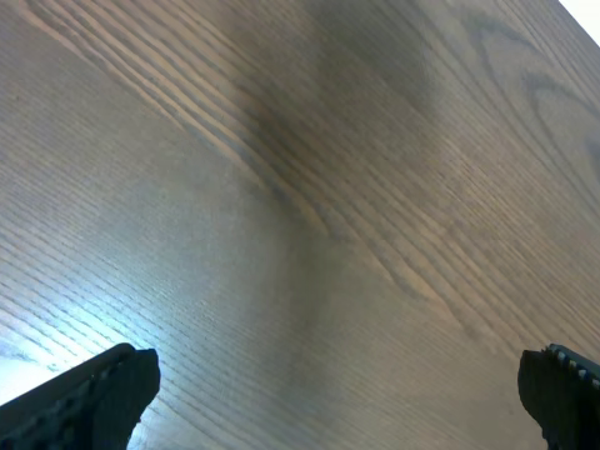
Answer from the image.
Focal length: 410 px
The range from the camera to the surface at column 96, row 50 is 11.9 in.
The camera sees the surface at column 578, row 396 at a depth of 3.0 in.
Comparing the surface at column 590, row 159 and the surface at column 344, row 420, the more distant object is the surface at column 590, row 159.
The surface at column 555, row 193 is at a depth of 15.7 in.
